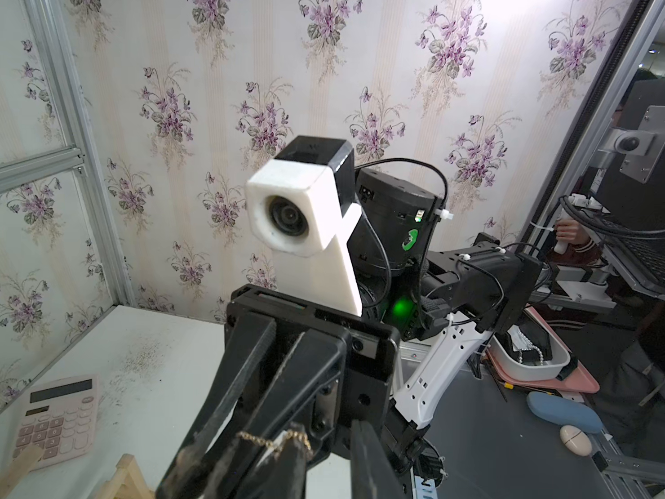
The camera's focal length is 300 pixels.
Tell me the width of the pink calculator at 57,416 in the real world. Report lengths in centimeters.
approx. 13.5 cm

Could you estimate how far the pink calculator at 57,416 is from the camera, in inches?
approx. 22.3 in

